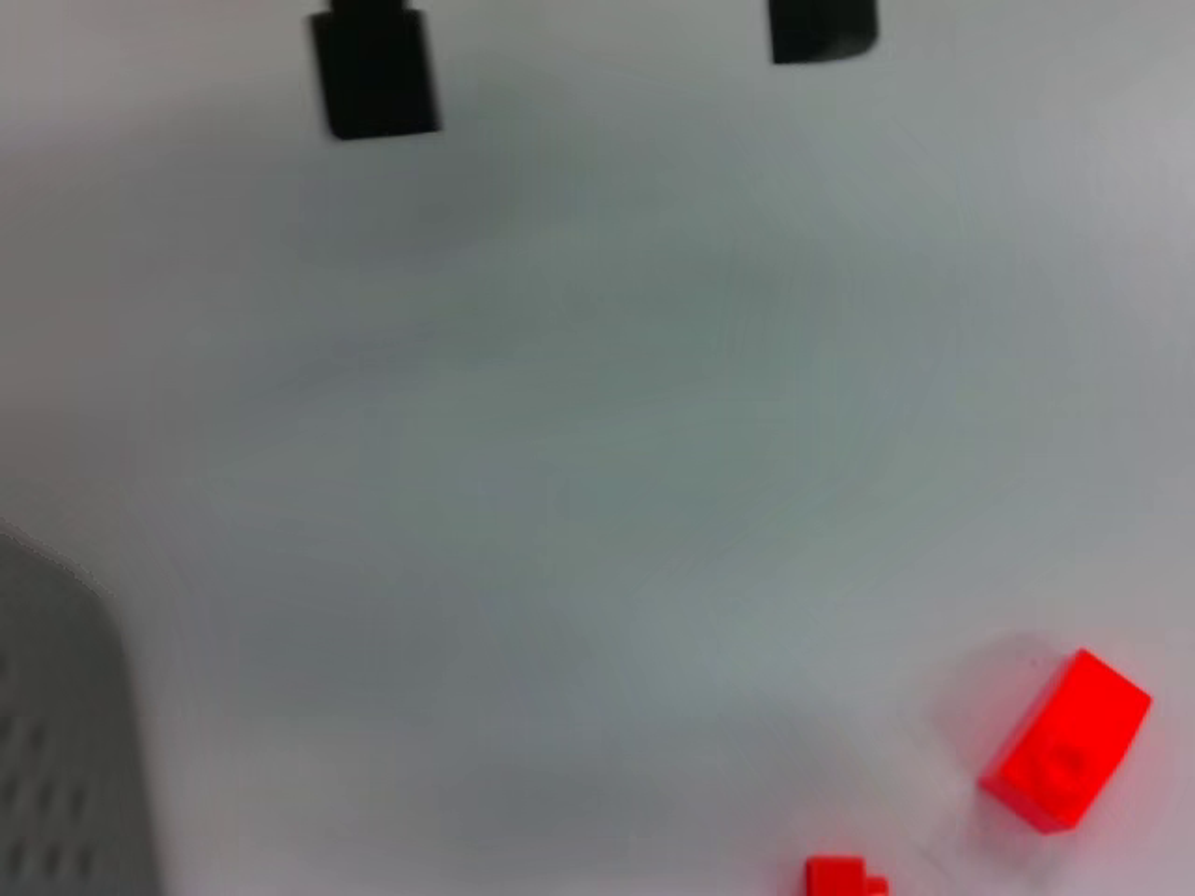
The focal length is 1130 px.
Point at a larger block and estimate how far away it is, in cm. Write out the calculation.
Location: (1065, 738)
Edge pixels: (1017, 816), (1121, 675)
Span in pixels = sqrt((1121 - 1017)**2 + (816 - 675)**2) = 175 px
Actual span ~ 3.2 cm
Depth = focal length * actual span / span in pixels = 1130 * 3.2 / 175 = 20.7 cm
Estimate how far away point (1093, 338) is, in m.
0.24
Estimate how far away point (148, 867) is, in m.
0.21
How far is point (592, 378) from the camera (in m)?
0.26
